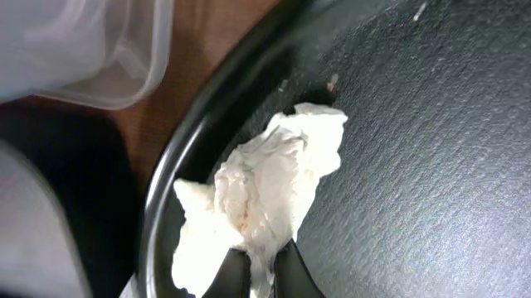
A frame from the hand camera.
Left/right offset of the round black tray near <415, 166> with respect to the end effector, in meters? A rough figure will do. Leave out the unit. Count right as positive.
0.05

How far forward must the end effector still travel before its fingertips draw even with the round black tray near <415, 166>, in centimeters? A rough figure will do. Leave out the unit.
1

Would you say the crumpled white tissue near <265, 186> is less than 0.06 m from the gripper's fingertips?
Yep

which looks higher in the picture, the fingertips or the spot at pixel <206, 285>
The fingertips

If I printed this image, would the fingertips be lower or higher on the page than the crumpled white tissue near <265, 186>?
Lower

